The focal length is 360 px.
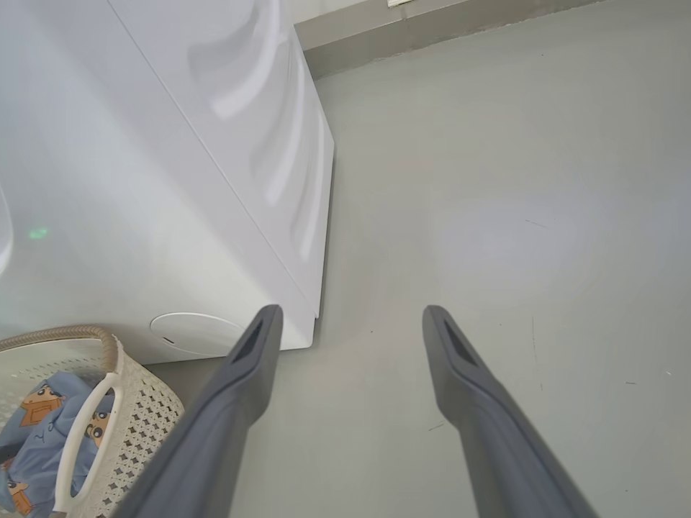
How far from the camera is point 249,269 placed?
0.283 meters

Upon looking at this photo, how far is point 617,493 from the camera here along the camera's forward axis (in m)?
0.251

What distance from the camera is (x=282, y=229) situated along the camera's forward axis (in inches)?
13.83

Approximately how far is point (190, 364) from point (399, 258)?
11.49 inches

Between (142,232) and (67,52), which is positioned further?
(142,232)

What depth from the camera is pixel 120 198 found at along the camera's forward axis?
218 mm

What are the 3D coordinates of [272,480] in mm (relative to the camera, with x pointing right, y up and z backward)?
(-68, -207, -330)

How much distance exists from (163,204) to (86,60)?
0.085 m

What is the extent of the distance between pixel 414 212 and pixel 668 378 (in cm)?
31.1

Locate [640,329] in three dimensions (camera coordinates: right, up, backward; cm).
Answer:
(26.2, -6.3, -31.3)

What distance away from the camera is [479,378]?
8.0 cm

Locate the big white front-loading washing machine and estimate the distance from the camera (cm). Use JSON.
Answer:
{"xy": [132, 180], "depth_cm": 20.8}

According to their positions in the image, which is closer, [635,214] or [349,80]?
[635,214]

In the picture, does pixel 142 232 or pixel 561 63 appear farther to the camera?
pixel 561 63

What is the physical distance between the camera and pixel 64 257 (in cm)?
26.8

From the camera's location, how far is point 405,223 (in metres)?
0.485

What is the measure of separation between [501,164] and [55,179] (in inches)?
19.48

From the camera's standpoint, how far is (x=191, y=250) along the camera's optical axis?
257mm
